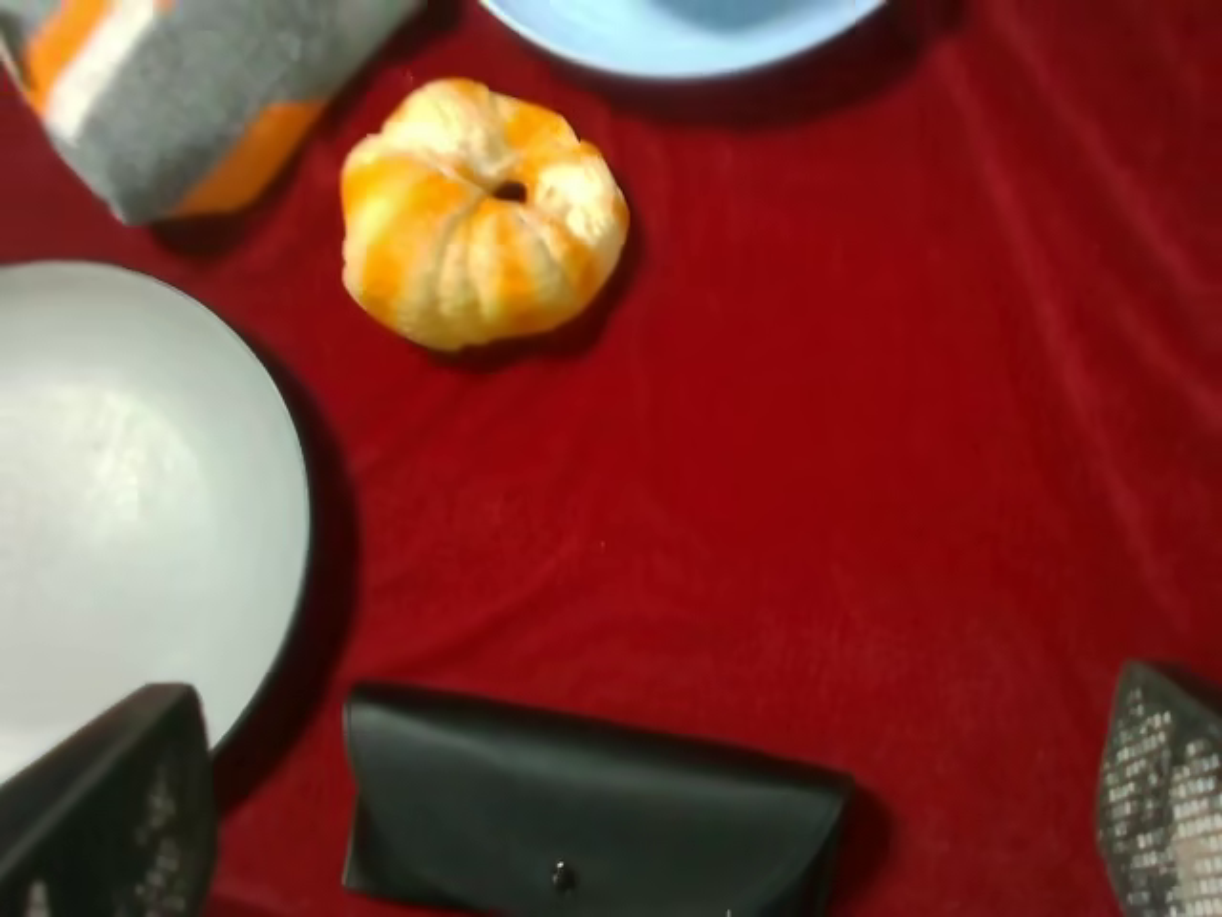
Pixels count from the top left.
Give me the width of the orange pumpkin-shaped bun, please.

0.105 metres

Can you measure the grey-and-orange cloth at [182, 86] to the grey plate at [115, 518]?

0.168 metres

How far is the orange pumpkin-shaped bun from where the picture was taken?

0.426 metres

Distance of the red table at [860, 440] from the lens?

0.434 metres

